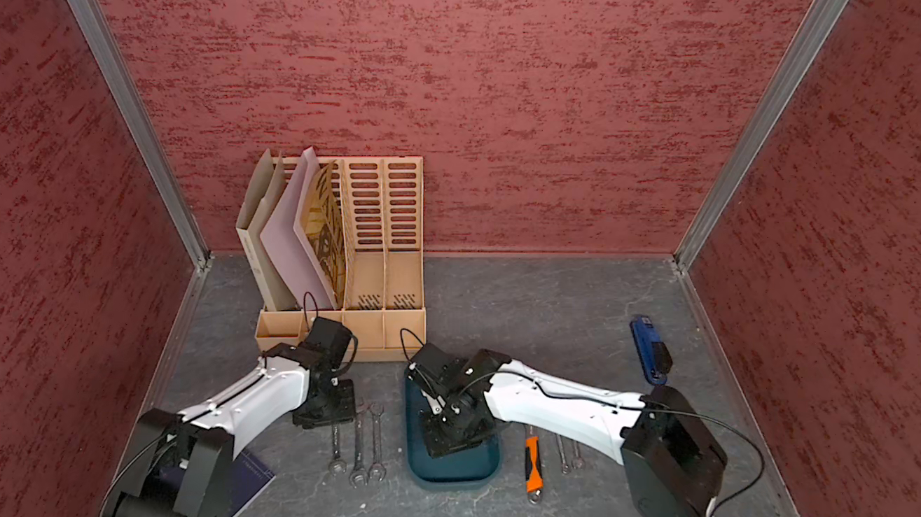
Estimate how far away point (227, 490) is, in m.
0.487
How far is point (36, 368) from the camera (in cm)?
74.0
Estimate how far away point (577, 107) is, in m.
0.968
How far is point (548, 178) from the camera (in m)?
1.102
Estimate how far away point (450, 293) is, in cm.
116.7
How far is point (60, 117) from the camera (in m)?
0.787
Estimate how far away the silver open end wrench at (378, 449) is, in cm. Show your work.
Edge pixels: (378, 418), (378, 480)
Real span ~ 11.2 cm
Span in the image = 480 - 418 = 62 px
Focal length ~ 510 px
Distance = focal length * real span / span in the image = 510 * 11.2 / 62 = 92.1 cm
